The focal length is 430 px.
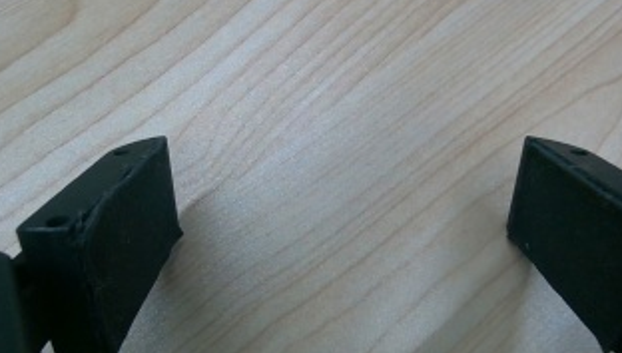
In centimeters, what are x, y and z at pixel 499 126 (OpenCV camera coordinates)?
(4.9, -1.3, 11.2)

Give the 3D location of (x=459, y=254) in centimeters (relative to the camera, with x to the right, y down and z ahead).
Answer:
(3.4, 1.8, 9.9)

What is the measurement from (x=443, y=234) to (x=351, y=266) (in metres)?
0.023

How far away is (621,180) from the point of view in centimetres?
6.4

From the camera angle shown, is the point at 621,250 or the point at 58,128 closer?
the point at 621,250

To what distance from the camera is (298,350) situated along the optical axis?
0.301 ft

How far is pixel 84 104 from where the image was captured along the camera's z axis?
0.379ft

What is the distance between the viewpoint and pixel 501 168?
0.108m

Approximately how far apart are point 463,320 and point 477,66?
2.68 inches

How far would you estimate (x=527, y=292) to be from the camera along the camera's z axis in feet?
0.315

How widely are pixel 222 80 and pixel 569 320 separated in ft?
0.336

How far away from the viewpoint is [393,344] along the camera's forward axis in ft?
0.302

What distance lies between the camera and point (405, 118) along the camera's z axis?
113 mm

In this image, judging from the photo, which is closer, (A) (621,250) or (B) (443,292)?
(A) (621,250)

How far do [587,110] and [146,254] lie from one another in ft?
0.372

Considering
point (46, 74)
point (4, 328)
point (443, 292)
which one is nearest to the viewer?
point (4, 328)

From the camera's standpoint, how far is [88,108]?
0.378 ft

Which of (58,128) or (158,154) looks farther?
(58,128)

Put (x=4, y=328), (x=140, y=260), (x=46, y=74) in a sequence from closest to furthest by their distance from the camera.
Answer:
(x=4, y=328), (x=140, y=260), (x=46, y=74)

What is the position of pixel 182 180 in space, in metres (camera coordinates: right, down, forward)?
(-0.032, 0.001, 0.107)

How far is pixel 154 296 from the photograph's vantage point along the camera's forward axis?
0.317ft

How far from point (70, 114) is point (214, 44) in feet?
0.139
